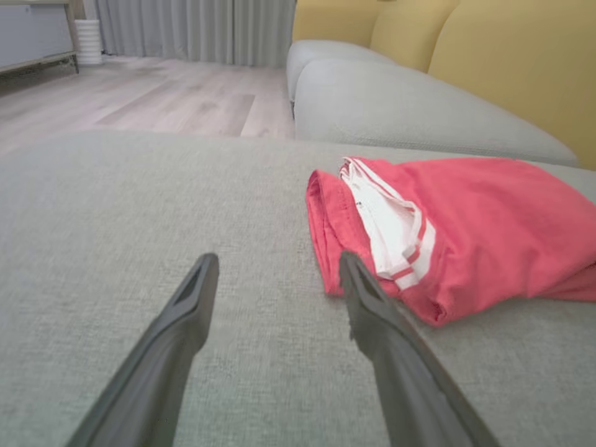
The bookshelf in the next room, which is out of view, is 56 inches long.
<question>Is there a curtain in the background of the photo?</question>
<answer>Yes, a curtain hangs in the background.</answer>
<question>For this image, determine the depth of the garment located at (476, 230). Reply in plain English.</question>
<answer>20.1 cm, roughly.</answer>
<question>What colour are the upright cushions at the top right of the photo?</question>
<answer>Yellow</answer>
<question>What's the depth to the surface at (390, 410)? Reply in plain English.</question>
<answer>7.0 cm from the camera.</answer>
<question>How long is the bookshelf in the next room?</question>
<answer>The bookshelf in the next room is 56 inches long.</answer>
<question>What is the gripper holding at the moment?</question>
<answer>Nothing, it is empty</answer>
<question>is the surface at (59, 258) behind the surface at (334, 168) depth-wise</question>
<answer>No</answer>
